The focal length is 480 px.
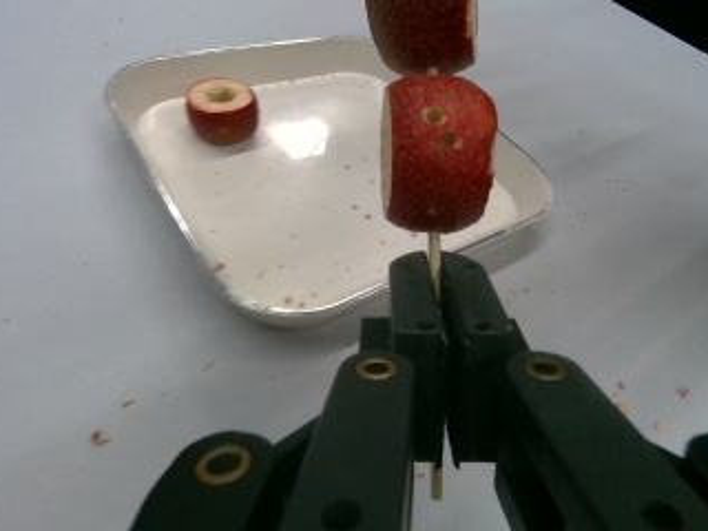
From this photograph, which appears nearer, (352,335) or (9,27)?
(352,335)

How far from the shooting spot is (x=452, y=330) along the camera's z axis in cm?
8.2

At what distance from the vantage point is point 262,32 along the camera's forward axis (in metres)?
0.29

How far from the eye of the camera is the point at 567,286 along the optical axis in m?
0.19

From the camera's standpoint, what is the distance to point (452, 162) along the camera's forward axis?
8.2 cm

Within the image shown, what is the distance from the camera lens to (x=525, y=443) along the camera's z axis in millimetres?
63

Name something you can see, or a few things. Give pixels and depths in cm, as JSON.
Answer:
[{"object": "thin wooden skewer", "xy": [434, 266], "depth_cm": 9.8}]

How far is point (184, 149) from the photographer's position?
203 millimetres

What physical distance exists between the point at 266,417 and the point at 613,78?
0.34 m

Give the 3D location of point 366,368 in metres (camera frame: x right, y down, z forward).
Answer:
(0.002, 0.015, 0.072)

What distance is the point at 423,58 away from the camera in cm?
9.1

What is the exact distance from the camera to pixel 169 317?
15.5 centimetres

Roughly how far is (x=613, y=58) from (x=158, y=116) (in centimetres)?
33.5

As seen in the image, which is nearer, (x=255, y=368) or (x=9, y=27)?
(x=255, y=368)

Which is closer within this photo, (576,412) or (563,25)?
(576,412)

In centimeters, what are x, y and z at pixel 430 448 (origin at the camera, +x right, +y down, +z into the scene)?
(1.3, 3.0, 7.8)

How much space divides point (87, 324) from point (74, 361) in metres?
0.01
